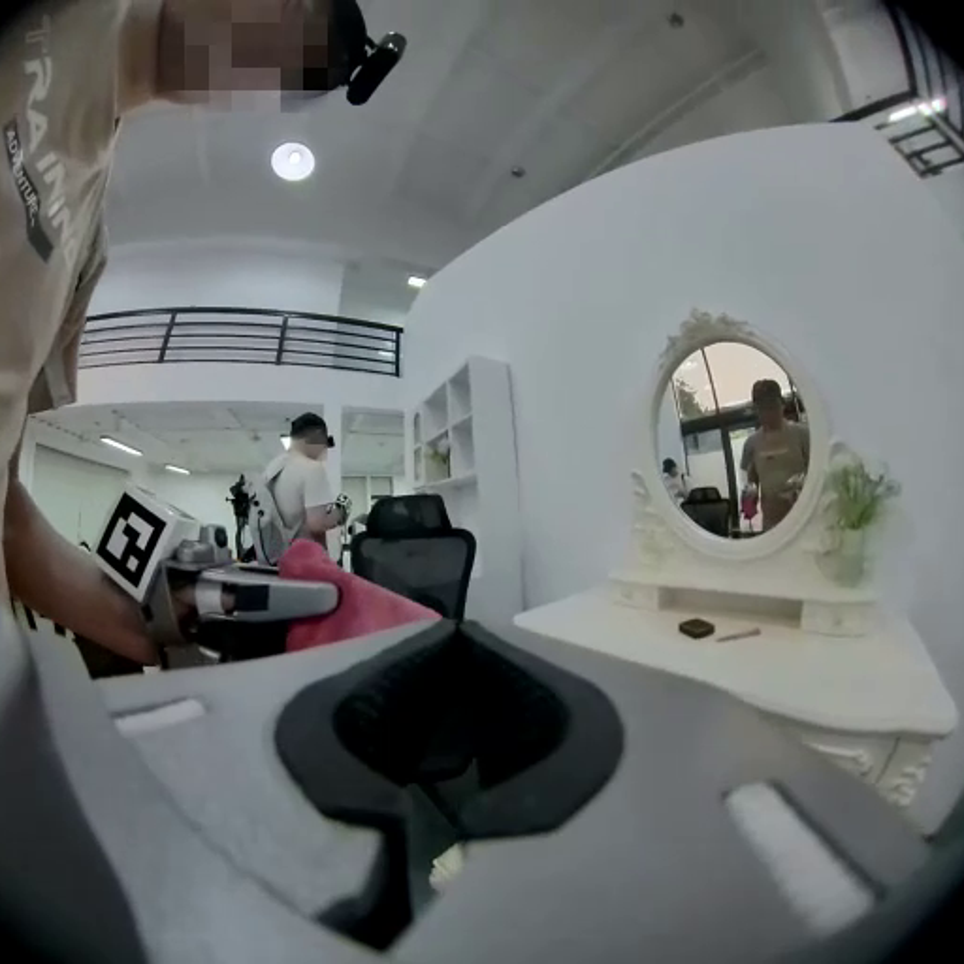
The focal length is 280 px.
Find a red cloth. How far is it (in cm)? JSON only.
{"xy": [368, 607], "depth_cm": 21.4}
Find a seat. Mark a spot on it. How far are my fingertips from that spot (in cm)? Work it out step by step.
Where the fingertips would meet: at (440, 613), depth ≈ 10.7 cm
Seat: at (409, 550), depth ≈ 118.5 cm
Forward = object depth - fingertip depth = 118.5 - 10.7 = 107.8 cm
Right of the fingertips ≈ -19.9 cm
Down from the fingertips ≈ 24.9 cm
Total distance = √(forward² + right² + down²) = √(107.8² + (-19.9)² + 24.9²) = 112.4 cm
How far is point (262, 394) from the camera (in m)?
2.841
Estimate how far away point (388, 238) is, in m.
3.380
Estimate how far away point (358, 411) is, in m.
3.411
